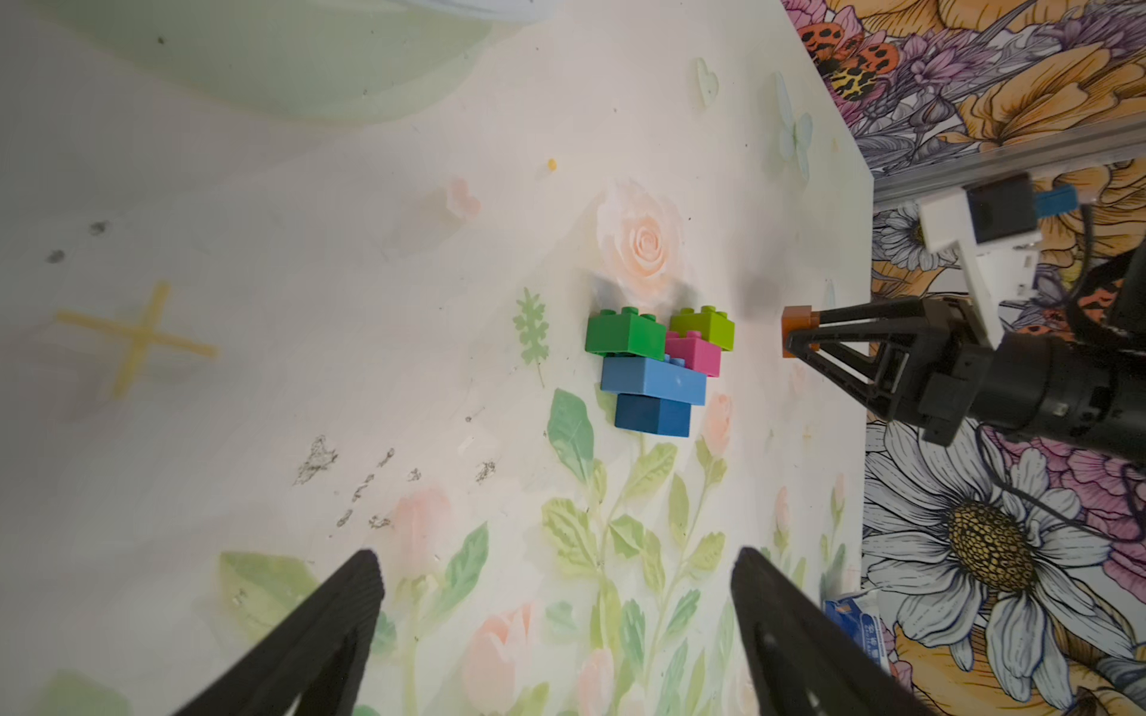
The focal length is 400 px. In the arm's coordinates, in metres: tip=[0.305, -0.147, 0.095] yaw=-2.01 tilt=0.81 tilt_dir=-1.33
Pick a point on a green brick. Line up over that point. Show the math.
Green brick: at (630, 334)
Spot straight below the gripper: (419, 476)
Offset right in the image ≈ 0.104 m
Offset up in the image ≈ 0.057 m
Image right, in the arm's axes = (cos(yaw), sin(yaw)) = (cos(-2.01), sin(-2.01)) = (-0.425, -0.905)
Image up, in the arm's axes = (-sin(yaw), cos(yaw)) = (0.905, -0.425)
Move = offset right × image right + offset up × image up = 0.104 × (-0.425, -0.905) + 0.057 × (0.905, -0.425) = (0.007, -0.118) m
Target = tip + move = (0.305, -0.147) + (0.007, -0.118) = (0.312, -0.265) m
Distance to move = √(0.007² + (-0.118)²) = 0.118 m
Lined up already (within 0.02 m)? 0.118 ≥ 0.02, so no
